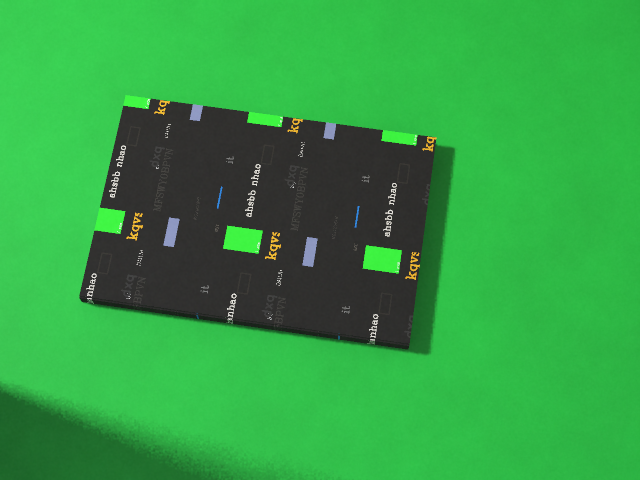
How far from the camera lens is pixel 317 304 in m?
0.704

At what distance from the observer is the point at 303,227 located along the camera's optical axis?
0.721 metres

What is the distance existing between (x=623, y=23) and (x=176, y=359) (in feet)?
1.186

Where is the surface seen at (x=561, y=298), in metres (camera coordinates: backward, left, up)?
(-0.715, -0.145, -0.035)

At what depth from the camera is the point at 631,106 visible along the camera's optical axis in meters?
0.759

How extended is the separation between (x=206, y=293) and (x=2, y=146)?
0.166 m

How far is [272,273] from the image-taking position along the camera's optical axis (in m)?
0.711

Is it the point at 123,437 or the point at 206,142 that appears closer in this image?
the point at 123,437

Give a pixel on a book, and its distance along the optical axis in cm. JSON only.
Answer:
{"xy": [262, 222], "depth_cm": 72.2}

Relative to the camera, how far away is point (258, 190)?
730mm

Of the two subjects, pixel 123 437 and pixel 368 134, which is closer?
pixel 123 437

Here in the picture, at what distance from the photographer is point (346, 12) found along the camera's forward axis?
0.783 meters

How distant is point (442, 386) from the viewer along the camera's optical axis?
69.7 cm

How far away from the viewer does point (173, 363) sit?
0.702m

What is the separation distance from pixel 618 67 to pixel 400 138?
0.500 ft

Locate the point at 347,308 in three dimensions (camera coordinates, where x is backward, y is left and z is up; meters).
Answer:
(-0.704, -0.016, -0.040)

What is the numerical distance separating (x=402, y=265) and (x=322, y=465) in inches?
5.01

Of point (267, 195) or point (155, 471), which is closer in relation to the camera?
point (155, 471)
